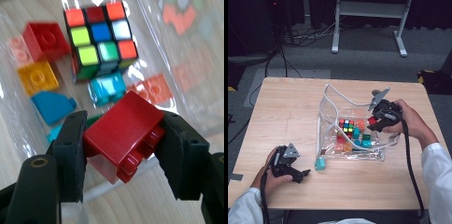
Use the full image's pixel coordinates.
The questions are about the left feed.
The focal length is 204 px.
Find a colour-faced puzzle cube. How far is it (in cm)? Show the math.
Position in the image: (102, 37)
Edges: (72, 45), (131, 35)
Apparent size = sqrt((131 - 72)**2 + (45 - 35)**2) = 60 px
True size ~ 5.3 cm
Depth = focal length * true size / apparent size = 204 * 5.3 / 60 = 18.0 cm
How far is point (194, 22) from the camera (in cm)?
26.5
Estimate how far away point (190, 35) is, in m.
0.261
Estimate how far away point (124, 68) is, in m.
0.202
